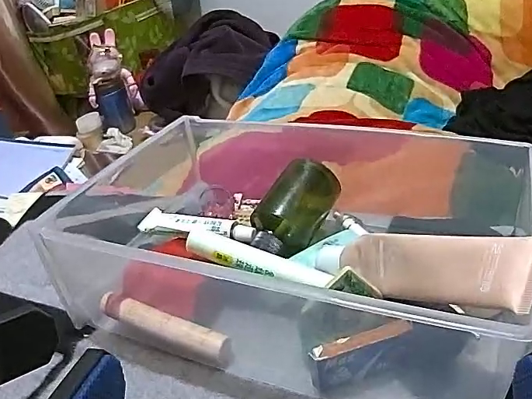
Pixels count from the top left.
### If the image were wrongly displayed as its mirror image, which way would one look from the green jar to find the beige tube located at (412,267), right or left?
left

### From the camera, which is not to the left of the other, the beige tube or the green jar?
the beige tube

